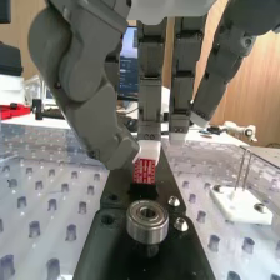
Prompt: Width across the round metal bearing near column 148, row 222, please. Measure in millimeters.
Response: about 22 millimeters

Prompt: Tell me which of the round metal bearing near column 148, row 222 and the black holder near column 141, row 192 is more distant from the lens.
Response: the black holder

